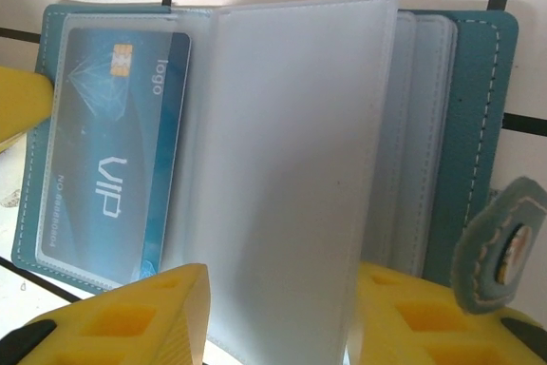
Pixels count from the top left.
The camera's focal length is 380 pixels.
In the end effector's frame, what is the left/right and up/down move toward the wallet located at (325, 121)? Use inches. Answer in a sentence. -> The in-plane displacement from the gripper axis to the wallet located at (325, 121) amounts to 0.4 inches to the right and 1.5 inches up.
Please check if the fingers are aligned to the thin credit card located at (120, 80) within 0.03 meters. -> No
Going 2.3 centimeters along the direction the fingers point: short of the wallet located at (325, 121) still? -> No
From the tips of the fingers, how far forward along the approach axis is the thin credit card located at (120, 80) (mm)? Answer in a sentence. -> To be level with the thin credit card located at (120, 80), the gripper must still advance 56 millimeters.
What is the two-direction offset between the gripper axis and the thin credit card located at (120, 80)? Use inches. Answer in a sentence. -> To center the thin credit card located at (120, 80) on the tool axis, the gripper moves 2.1 inches to the left and 1.4 inches up.
